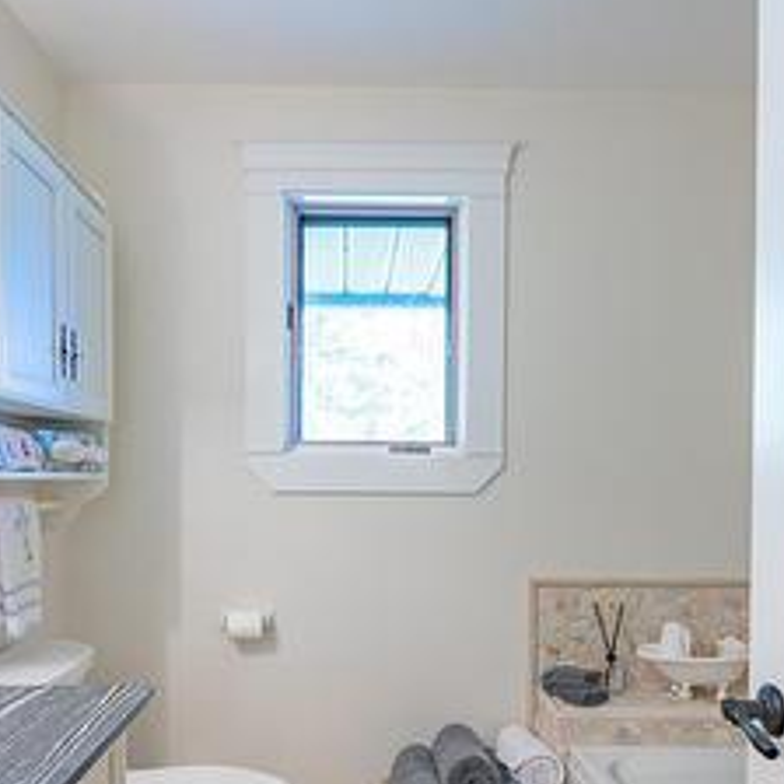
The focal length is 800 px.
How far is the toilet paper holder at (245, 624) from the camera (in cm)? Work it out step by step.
Edges: (222, 626), (275, 626)
True size ≈ 15.9 cm
Apparent size = 275 − 222 = 53 px
Depth = focal length × true size / apparent size = 800 × 15.9 / 53 = 240.0 cm
